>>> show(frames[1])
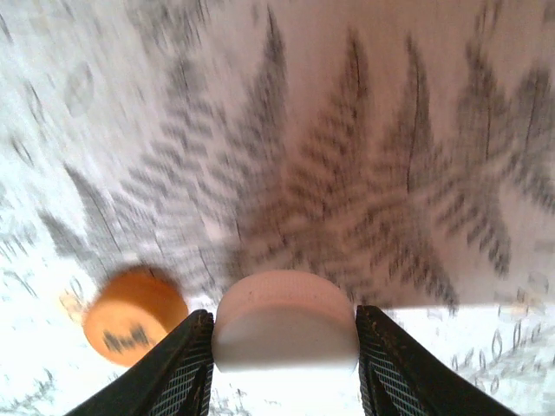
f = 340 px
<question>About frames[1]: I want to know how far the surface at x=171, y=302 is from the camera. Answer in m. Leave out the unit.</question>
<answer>0.103</answer>
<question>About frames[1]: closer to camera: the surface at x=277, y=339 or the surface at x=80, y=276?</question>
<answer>surface at x=277, y=339</answer>
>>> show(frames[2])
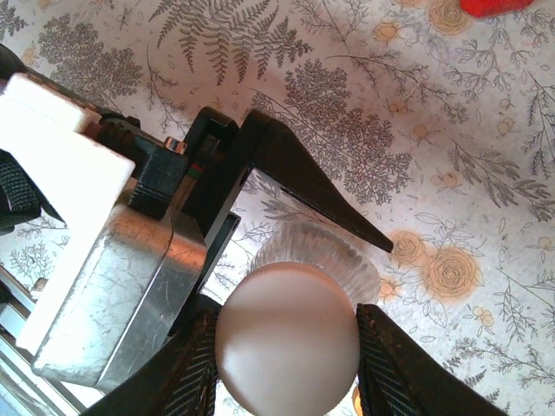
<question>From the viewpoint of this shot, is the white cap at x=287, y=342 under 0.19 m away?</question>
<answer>yes</answer>
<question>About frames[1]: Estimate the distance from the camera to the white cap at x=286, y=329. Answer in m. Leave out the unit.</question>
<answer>0.083</answer>
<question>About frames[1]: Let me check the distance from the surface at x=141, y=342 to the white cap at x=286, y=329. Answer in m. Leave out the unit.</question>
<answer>0.050</answer>
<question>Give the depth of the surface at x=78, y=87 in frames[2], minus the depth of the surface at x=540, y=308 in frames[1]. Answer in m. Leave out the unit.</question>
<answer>0.229</answer>
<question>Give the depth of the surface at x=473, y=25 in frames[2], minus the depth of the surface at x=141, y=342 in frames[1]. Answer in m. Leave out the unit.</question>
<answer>0.178</answer>
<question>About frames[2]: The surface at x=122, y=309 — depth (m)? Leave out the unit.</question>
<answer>0.080</answer>
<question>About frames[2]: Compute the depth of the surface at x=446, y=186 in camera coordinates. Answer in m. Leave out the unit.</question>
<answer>0.280</answer>
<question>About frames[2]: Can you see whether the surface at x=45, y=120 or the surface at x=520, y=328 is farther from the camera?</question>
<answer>surface at x=520, y=328</answer>
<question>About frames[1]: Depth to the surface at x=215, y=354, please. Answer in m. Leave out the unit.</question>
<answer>0.088</answer>
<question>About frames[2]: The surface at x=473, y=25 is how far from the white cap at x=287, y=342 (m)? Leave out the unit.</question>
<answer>0.316</answer>
